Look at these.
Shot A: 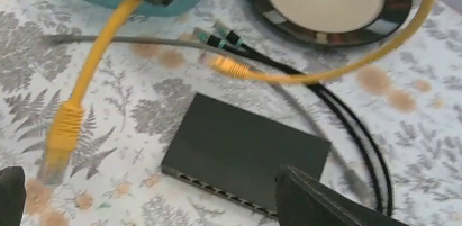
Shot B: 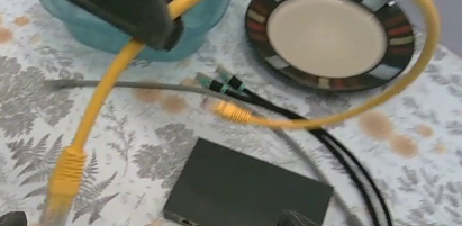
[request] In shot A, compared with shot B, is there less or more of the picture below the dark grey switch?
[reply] More
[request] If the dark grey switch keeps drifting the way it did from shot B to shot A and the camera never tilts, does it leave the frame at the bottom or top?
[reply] Top
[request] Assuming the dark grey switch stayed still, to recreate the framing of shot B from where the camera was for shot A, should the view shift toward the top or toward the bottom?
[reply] Toward the top
